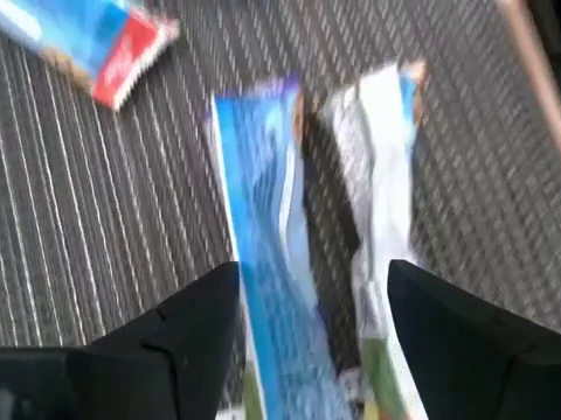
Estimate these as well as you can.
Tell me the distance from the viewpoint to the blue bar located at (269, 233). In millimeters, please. 115 millimeters.
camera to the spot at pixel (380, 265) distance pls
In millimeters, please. 125 millimeters.
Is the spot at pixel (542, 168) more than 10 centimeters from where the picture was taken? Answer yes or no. Yes.
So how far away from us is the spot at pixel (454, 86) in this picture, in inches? 6.4 inches.
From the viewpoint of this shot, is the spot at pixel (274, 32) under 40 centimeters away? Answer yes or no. Yes.
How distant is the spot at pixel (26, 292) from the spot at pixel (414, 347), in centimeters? 13.2 centimeters.
